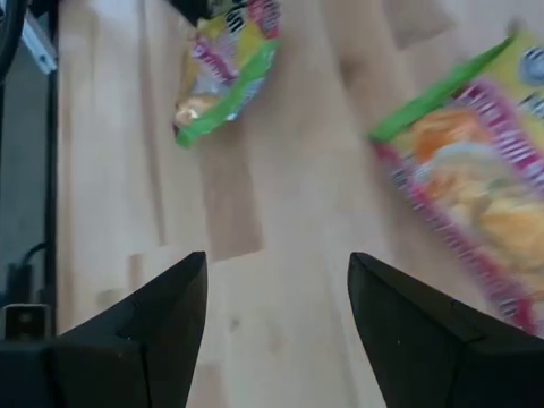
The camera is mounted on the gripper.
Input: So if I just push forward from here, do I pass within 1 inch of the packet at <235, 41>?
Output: no
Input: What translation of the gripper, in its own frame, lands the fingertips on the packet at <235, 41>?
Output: 0.7 inches to the left, 2.9 inches up, 6.9 inches forward
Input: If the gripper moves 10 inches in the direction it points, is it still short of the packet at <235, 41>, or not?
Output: no
